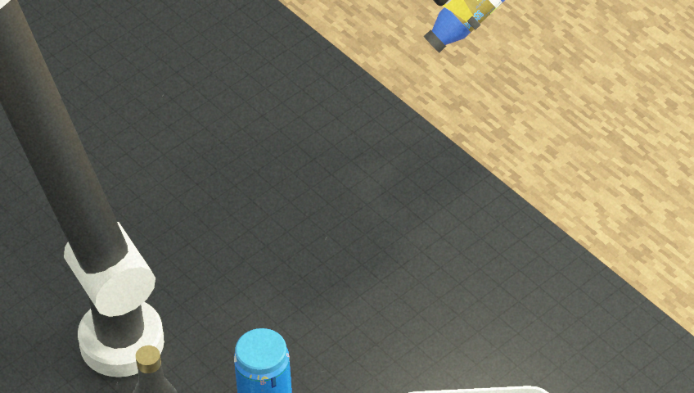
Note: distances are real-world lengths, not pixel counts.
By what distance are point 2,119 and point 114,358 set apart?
19.68 inches

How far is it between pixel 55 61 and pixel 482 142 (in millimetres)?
1227

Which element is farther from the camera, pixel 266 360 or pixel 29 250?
pixel 29 250

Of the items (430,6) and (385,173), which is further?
(430,6)

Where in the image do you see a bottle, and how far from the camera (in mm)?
[457, 25], 3003 mm

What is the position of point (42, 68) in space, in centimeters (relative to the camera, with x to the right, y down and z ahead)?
(-34.7, -14.6, 265.6)

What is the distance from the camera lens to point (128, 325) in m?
3.049

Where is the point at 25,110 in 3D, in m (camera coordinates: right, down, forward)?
(-0.369, -0.099, 2.674)

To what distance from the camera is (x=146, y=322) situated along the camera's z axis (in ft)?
10.186

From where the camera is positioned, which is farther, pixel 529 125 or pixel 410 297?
pixel 529 125

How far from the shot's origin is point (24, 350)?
10.249ft

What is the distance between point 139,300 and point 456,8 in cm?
55.2

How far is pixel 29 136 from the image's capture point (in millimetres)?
2715

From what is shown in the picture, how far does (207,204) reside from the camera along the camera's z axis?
328.1 cm

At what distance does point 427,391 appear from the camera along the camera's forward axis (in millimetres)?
3014

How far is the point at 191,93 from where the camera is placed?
3419mm

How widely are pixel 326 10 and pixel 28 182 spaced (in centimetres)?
150.3

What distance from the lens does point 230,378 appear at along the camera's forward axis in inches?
121.47
